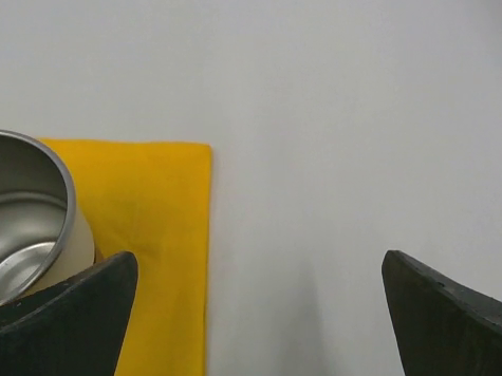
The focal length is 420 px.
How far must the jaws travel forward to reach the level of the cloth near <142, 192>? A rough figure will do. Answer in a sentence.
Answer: The cloth near <142, 192> lies ahead of the gripper tips, along the gripper axis, by 8 cm.
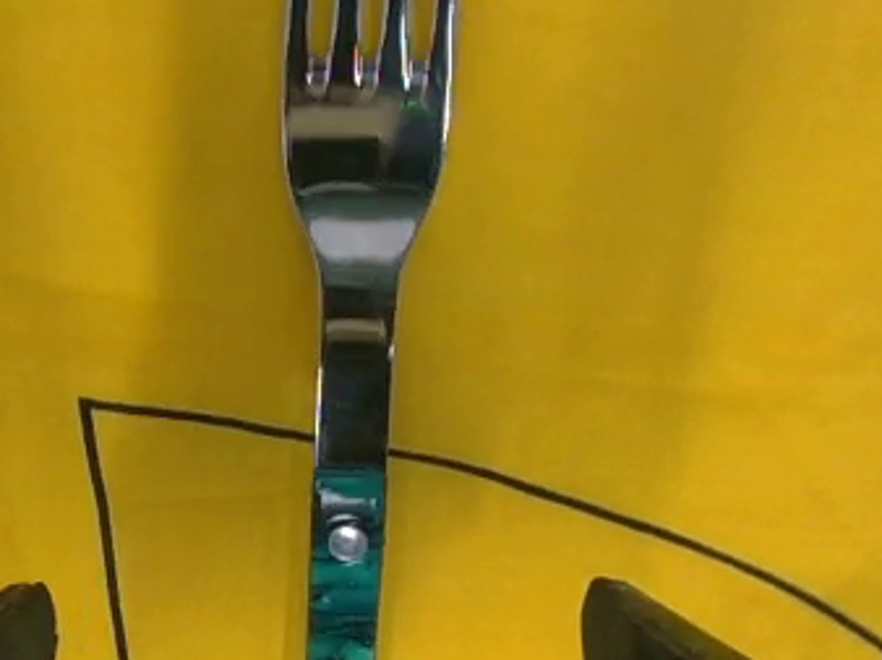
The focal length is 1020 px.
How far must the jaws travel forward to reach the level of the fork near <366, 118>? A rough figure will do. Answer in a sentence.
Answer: The fork near <366, 118> lies ahead of the gripper tips, along the gripper axis, by 5 cm.
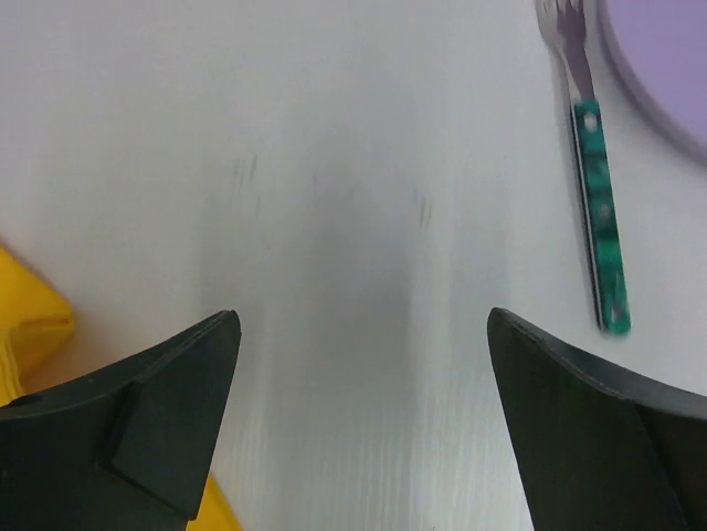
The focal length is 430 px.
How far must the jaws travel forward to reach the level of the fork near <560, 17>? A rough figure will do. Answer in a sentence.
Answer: The fork near <560, 17> lies ahead of the gripper tips, along the gripper axis, by 16 cm.
